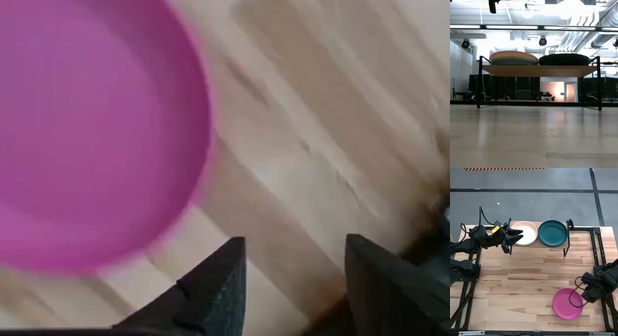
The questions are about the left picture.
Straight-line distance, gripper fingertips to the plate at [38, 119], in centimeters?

The fingertips are 20.6 centimeters from the plate at [38, 119].

